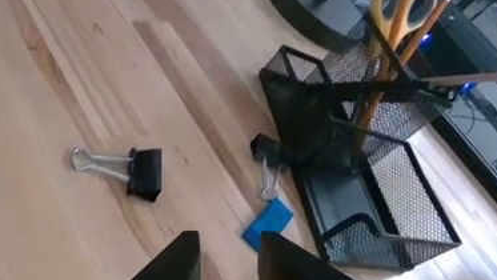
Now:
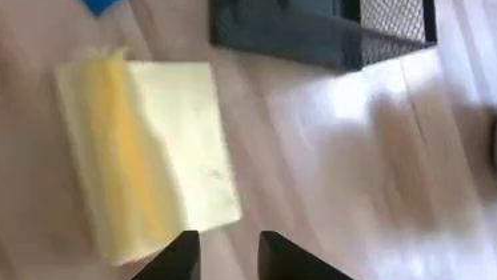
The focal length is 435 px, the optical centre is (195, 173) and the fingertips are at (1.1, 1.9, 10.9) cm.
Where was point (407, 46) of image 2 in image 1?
[438, 245]
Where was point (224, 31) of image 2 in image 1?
[328, 255]
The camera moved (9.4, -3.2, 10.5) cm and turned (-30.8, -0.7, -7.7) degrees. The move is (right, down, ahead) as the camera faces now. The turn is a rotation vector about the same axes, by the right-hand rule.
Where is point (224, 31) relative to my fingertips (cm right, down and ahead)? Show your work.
In image 1: (328, 255)
Lens distortion: small
Corrected for the turn = (328, 255) rotated by (30.8, 0.7, 7.7) degrees = (342, 33)
Shift in x = 342 − 224 = 118 px
Pixels from centre = 342 − 195 = 147 px
Depth = (focal length × move right − pixels from centre × move ahead) ÷ shift = (435 × 9.4 − 147 × 10.5) ÷ 118 = (4089 − 1543.5) ÷ 118 = 2545.5 ÷ 118 = 21.6 cm
Right of the camera = (x − centre x) × depth ÷ focal length = (224 − 195) × 21.6 ÷ 435 = 1.4 cm
Down from the camera = (y − centre y) × depth ÷ focal length = (31 − 173) × 21.6 ÷ 435 = -7.1 cm
Offset = (right, down, depth) − fingertips = (1.4, -7.1, 21.6) − (1.1, 1.9, 10.9) = (0.3, -9.0, 10.7) cm
Between the fingers? no
